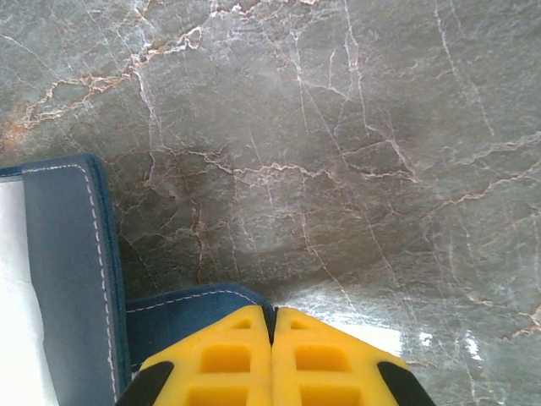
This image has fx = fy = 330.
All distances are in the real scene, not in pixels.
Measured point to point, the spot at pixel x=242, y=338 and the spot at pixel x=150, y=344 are 67 mm apart.
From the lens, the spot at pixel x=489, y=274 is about 97 mm away.
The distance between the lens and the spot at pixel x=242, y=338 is 72 mm.
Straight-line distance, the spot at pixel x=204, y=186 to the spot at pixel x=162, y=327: 54 mm.
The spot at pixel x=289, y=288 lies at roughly 113 mm from the camera.
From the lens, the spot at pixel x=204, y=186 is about 114 mm away.
